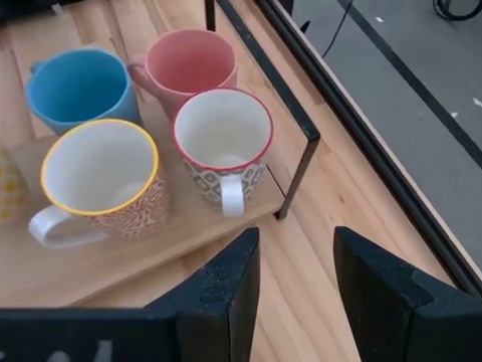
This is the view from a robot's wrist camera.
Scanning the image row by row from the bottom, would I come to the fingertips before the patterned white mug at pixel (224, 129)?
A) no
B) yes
B
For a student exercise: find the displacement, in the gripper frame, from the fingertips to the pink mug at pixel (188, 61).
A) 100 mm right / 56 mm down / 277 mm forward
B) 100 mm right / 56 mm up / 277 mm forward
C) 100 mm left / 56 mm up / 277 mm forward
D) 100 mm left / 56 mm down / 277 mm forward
C
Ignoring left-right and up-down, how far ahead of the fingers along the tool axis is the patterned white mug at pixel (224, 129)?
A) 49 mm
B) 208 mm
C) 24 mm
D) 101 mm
B
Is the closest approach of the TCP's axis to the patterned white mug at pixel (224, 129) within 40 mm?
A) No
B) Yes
A
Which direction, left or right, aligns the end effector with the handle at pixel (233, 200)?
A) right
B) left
B
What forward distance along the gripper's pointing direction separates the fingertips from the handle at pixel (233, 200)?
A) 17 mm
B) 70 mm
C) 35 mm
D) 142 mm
D
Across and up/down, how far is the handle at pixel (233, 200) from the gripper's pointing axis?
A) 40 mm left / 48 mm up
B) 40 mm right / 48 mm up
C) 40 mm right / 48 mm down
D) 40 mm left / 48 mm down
D
